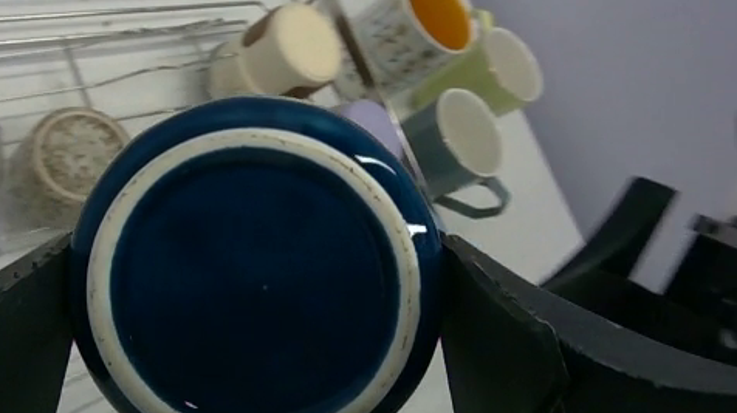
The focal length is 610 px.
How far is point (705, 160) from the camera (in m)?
0.701
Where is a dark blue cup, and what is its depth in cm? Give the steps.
Location: (256, 283)
Opposite edges: (100, 387), (411, 181)
Apparent span = √((411 − 100)² + (387 − 181)²) = 373 px
Physical span ≈ 8.0 cm
Distance = focal length × physical span ÷ apparent span = 610 × 8.0 ÷ 373 = 13.1 cm
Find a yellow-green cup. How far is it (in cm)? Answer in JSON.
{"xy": [500, 70], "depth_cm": 59.5}
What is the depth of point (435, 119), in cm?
50.3
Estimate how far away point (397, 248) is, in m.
0.126
